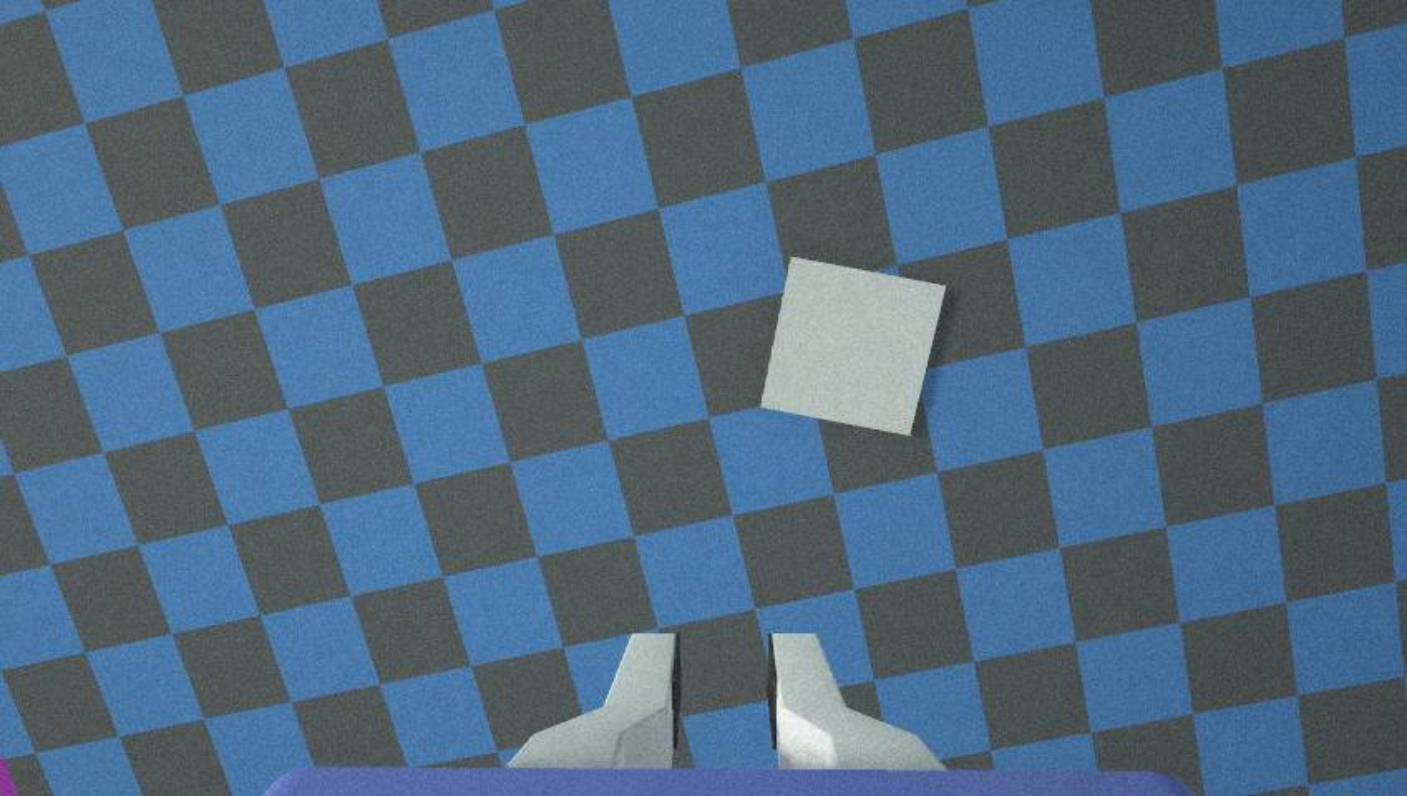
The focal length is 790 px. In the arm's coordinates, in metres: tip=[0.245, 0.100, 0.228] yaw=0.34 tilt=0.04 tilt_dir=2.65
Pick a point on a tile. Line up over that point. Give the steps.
Tile: at (851, 345)
Going straight down, the gripper lands at: (736, 401)
Offset right in the picture ≈ 0.056 m
Offset up in the picture ≈ 0.029 m
Picture right, in the arm's axes = (cos(yaw), sin(yaw)) = (cos(0.34), sin(0.34)) = (0.943, 0.333)
Picture up, in the arm's axes = (-sin(yaw), cos(yaw)) = (-0.333, 0.943)
Move = offset right × picture right + offset up × picture up = 0.056 × (0.943, 0.333) + 0.029 × (-0.333, 0.943) = (0.043, 0.046) m
Target = tip + move = (0.245, 0.100) + (0.043, 0.046) = (0.288, 0.146) m
Length of the move = √(0.043² + 0.046²) = 0.063 m
Already lined up (within 0.02 m)? 0.063 ≥ 0.02, so no
